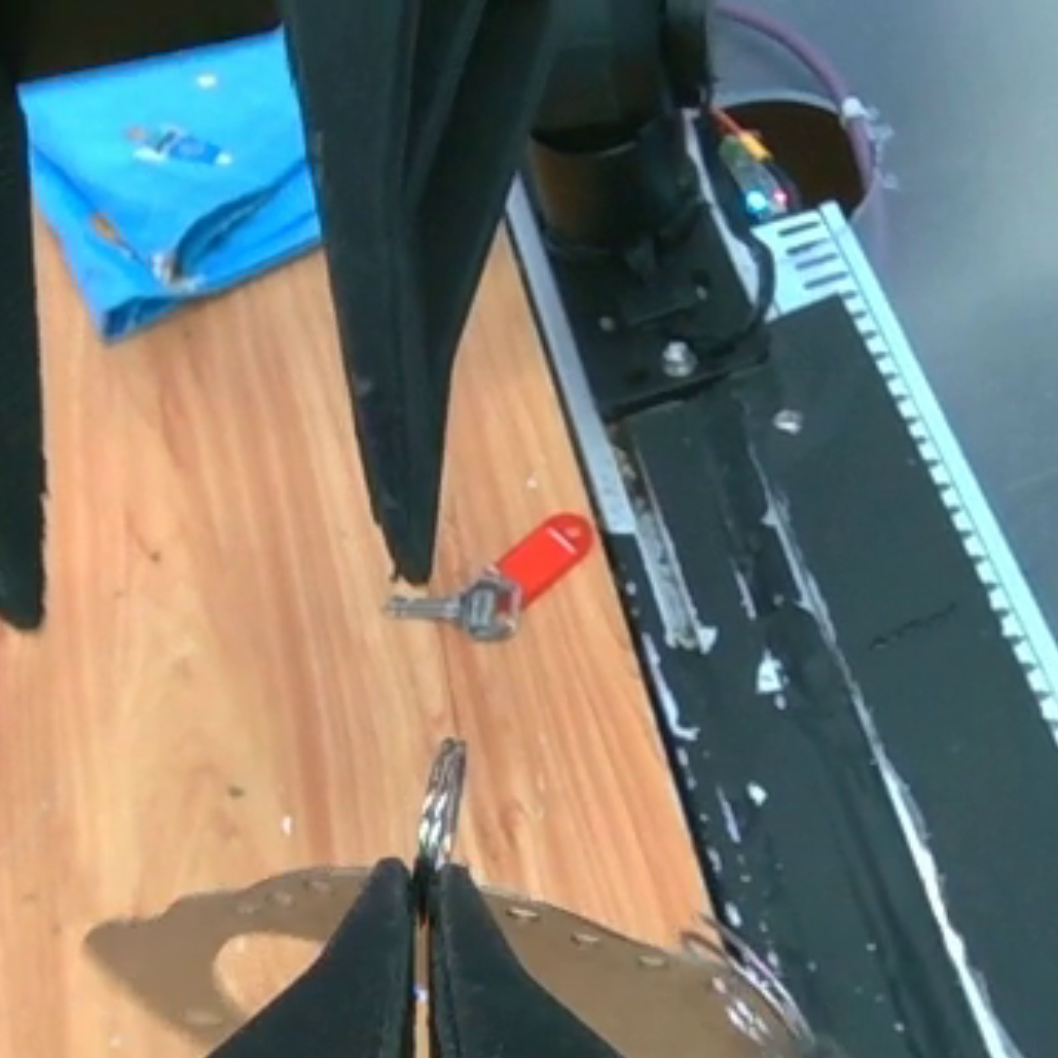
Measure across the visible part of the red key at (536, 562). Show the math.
Real size ≈ 3.8 cm
Edges: (510, 585), (585, 521)
Size in the image = √((585 - 510)² + (585 - 521)²) = 99 px
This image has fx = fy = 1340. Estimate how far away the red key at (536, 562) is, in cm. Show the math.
Distance = focal length · real size / size in the image = 1340 · 3.8 / 99 = 51.4 cm
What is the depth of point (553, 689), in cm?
48.1
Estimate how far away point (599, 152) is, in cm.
50.3
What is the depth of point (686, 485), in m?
0.504
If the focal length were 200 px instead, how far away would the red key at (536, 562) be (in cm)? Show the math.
Distance = focal length · real size / size in the image = 200 · 3.8 / 99 = 7.7 cm
